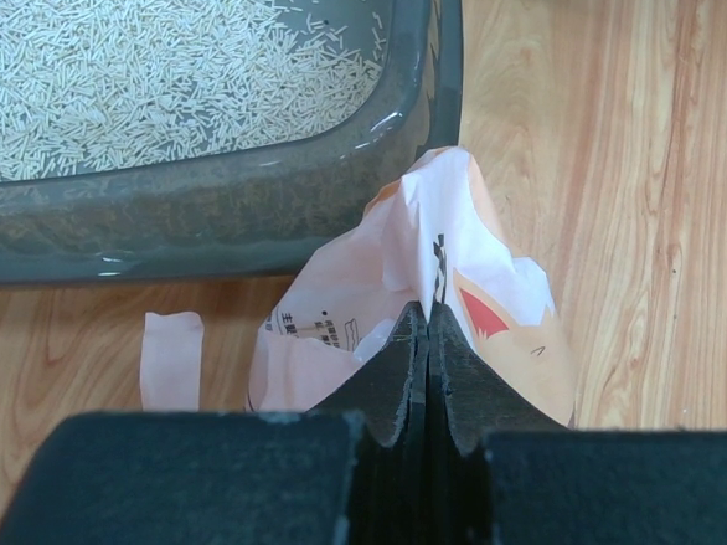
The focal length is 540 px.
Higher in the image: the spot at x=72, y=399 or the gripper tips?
The gripper tips.
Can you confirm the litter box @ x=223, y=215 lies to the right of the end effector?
No.
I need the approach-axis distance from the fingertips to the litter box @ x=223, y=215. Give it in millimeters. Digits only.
52
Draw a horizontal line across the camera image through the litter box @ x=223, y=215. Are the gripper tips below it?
Yes.
